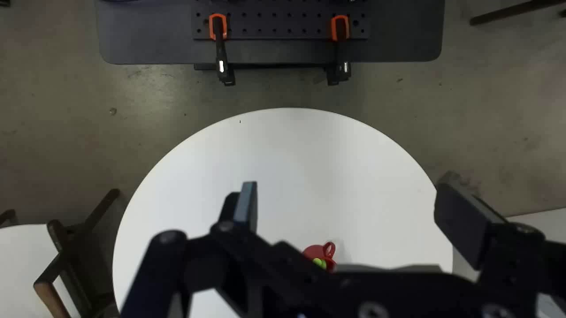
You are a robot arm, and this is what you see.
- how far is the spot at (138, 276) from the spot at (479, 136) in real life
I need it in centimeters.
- 193.6 cm.
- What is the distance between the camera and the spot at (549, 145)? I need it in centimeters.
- 174.5 cm.
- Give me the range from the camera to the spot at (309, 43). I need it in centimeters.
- 55.8 cm.
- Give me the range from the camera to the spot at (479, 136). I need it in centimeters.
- 170.0 cm.
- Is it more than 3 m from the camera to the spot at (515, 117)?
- No.
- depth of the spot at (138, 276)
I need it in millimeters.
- 91 mm.
